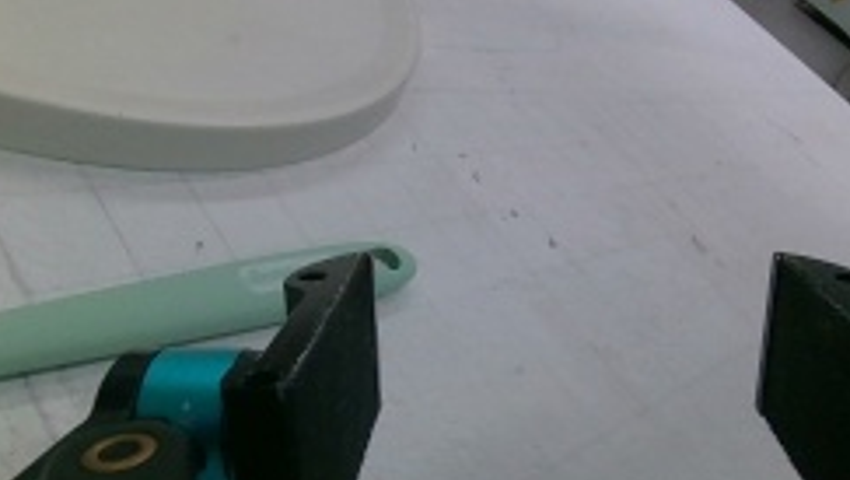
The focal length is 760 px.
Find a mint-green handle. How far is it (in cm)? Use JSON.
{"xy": [215, 303], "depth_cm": 14.1}
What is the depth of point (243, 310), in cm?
14.4
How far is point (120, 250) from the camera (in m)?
0.146
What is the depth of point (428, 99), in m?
0.249
